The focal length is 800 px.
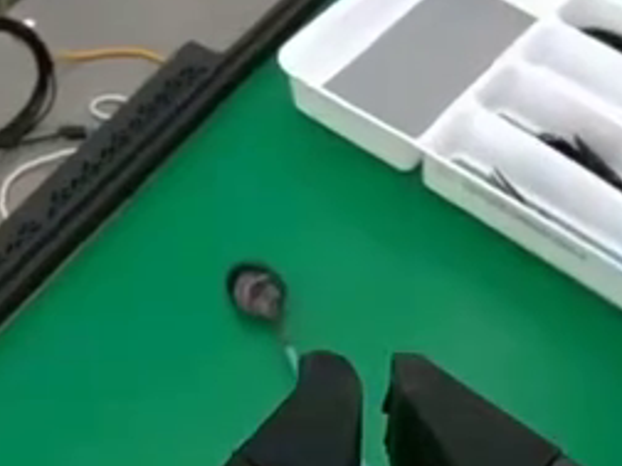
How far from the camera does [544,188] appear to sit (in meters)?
0.557

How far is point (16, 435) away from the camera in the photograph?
0.447m

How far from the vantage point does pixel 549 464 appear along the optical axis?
7.3cm

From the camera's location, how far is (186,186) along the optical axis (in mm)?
558

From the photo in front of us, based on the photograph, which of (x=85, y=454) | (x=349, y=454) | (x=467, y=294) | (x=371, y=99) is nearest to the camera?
(x=349, y=454)

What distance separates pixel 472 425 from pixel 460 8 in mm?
640

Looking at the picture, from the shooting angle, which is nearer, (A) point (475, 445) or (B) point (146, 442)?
(A) point (475, 445)

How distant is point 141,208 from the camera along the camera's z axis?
54.4 centimetres

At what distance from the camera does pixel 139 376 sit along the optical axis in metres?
0.472

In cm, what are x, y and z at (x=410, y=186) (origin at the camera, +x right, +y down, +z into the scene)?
(7.0, -3.3, 56.8)

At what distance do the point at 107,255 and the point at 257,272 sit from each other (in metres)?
0.100

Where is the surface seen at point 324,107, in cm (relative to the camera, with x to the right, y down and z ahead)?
(0.9, -8.9, 57.5)

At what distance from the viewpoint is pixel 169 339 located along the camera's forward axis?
48.8cm

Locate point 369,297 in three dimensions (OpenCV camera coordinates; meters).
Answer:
(0.037, 0.041, 0.512)

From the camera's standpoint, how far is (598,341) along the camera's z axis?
501mm

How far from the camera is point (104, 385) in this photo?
46.7 centimetres

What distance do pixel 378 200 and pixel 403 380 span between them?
466mm

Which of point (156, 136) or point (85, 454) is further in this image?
point (156, 136)

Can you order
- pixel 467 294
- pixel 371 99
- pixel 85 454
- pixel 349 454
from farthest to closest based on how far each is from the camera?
1. pixel 371 99
2. pixel 467 294
3. pixel 85 454
4. pixel 349 454

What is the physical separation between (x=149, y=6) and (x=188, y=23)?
0.119 meters

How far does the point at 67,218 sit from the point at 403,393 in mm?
460

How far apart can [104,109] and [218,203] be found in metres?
1.310

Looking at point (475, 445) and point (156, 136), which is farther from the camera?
point (156, 136)
